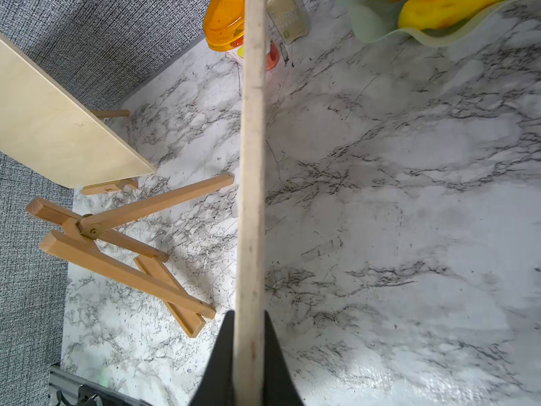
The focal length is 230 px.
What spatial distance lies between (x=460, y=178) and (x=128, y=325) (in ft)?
2.092

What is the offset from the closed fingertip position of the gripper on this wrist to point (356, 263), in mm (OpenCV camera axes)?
(115, 22, 205)

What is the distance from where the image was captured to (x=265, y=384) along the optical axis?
6.6cm

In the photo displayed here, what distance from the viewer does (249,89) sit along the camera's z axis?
8.4 centimetres

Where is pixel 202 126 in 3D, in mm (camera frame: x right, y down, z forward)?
(-145, -152, 462)

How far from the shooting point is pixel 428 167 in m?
0.282

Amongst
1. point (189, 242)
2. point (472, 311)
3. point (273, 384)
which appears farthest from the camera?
point (189, 242)

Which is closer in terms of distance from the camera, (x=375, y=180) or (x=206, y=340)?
(x=375, y=180)

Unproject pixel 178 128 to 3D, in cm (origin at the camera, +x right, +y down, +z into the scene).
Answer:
(-21.5, -16.1, 49.9)

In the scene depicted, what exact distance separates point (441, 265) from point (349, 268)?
0.299ft

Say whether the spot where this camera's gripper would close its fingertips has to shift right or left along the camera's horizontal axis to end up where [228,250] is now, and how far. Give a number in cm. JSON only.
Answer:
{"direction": "left", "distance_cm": 6.6}

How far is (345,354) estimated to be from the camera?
0.293 meters

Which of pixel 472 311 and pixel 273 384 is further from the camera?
pixel 472 311

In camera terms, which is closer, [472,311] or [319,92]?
[472,311]

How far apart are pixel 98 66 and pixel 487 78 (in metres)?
0.754

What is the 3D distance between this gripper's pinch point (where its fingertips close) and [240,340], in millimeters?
27

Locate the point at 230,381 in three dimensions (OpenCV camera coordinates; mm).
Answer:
(-12, 50, 69)

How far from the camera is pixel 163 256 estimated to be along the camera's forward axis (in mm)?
444

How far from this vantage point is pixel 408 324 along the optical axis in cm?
27.1

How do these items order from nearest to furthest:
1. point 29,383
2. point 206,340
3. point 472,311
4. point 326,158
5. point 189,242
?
point 472,311 < point 326,158 < point 206,340 < point 189,242 < point 29,383

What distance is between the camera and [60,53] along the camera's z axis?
1.599ft

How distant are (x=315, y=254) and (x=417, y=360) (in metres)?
0.143

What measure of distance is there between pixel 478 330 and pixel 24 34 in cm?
89.7

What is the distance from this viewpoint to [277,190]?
36.3 centimetres

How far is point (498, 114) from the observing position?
10.29 inches

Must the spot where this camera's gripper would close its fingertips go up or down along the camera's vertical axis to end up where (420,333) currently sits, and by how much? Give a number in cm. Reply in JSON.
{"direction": "down", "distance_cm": 8.2}

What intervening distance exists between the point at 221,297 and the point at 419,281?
27.9 cm
